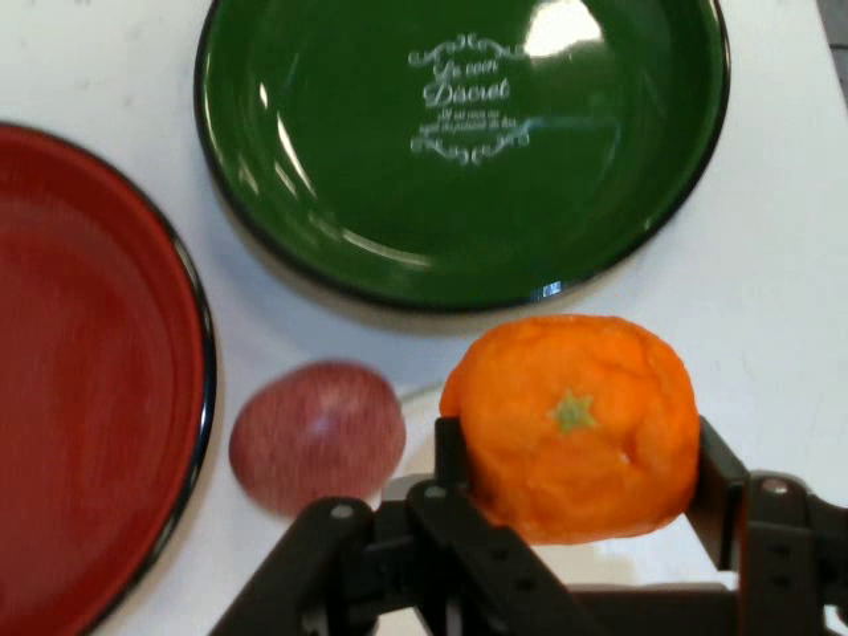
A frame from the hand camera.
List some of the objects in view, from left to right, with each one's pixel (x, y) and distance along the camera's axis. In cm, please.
1. red plate: [107, 347]; 34.6 cm
2. dark red fruit: [331, 428]; 28.4 cm
3. green plate: [429, 154]; 35.9 cm

